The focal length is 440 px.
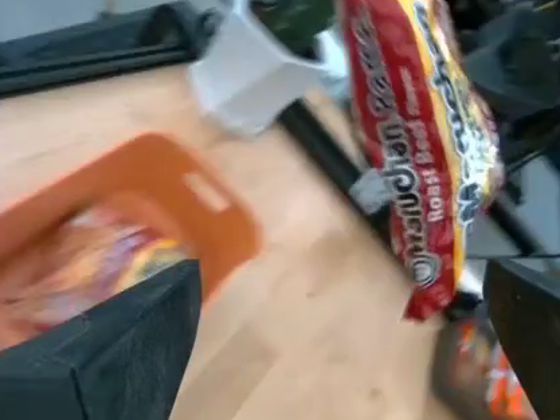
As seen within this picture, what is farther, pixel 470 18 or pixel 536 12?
pixel 470 18

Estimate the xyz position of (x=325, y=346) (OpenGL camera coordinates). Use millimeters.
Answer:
(51, -152, -483)

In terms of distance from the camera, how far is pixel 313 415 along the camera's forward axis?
1.397 feet

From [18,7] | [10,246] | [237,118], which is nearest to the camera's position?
[10,246]

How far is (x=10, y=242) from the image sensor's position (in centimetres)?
30.0

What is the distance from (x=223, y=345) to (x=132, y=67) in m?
0.334

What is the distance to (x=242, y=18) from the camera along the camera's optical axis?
1.551ft

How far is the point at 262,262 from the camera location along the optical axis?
0.491 m

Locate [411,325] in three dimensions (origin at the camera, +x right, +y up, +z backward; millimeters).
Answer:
(185, -162, -601)

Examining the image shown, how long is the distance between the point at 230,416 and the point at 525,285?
1.124 ft

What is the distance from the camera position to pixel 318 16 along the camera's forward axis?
488mm

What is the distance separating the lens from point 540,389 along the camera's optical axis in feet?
0.273

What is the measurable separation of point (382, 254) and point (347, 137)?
0.222 metres

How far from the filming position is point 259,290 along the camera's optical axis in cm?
46.7

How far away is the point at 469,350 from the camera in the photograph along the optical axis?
55.4 cm

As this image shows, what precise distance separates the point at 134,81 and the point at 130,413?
0.500 meters

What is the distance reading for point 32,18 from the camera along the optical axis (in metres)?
1.623

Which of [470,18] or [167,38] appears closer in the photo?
[470,18]

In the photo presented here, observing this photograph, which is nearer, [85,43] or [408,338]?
[408,338]

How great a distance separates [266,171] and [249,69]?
0.454ft

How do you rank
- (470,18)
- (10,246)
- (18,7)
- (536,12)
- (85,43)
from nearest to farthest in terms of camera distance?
1. (536,12)
2. (470,18)
3. (10,246)
4. (85,43)
5. (18,7)

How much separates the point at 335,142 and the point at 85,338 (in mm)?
659

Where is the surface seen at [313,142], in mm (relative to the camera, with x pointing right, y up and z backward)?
(52, 103, -662)
